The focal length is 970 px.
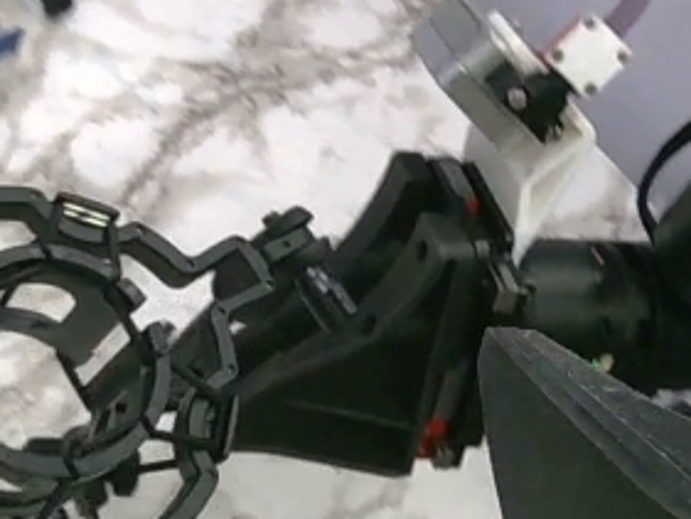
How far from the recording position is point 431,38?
306 millimetres

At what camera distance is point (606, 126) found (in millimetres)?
862

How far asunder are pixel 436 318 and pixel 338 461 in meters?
0.075

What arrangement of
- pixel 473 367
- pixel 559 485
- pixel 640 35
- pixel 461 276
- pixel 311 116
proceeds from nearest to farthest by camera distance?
pixel 559 485
pixel 461 276
pixel 473 367
pixel 311 116
pixel 640 35

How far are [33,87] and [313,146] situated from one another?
19.2cm

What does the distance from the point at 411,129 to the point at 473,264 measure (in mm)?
425

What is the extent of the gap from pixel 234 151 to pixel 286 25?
0.135 m

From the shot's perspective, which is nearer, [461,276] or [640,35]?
[461,276]

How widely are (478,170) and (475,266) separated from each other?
39 mm

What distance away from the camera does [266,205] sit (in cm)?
61.1

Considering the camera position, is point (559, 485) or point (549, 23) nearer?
point (559, 485)

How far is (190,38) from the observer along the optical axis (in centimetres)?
64.8

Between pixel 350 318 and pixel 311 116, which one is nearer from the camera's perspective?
pixel 350 318

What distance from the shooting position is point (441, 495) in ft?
1.883

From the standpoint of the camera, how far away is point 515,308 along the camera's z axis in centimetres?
31.3

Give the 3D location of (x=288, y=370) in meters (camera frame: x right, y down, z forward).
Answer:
(-0.020, 0.038, 0.332)

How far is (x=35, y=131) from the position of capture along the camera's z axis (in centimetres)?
54.6

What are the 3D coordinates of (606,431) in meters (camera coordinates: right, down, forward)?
(0.027, 0.018, 0.103)

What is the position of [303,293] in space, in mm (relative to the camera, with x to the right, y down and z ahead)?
(-15, 12, 342)

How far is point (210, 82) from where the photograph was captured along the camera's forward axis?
636 mm

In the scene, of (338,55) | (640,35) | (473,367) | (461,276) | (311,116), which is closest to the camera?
(461,276)

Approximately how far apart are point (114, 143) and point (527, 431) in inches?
18.93

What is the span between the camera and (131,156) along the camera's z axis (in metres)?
0.574
